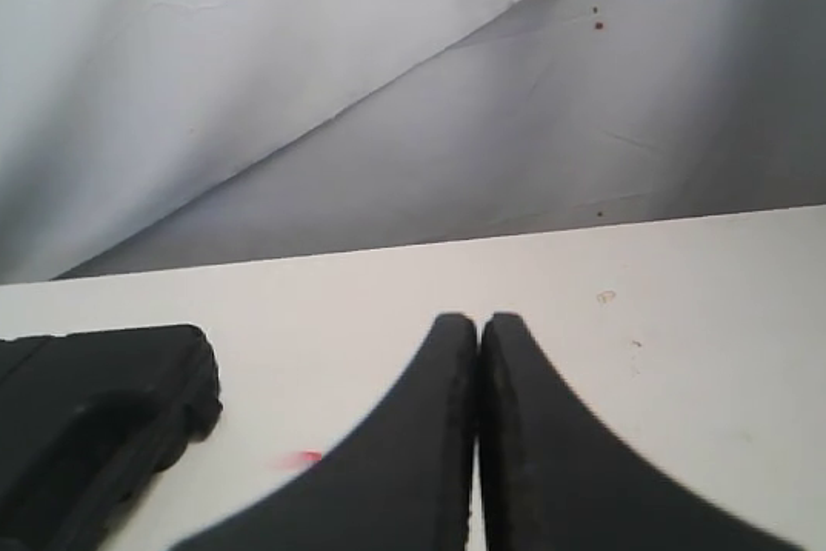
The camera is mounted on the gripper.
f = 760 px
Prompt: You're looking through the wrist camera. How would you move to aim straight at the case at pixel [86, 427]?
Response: Left: 220 mm; down: 208 mm

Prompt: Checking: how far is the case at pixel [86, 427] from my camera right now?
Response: About 445 mm

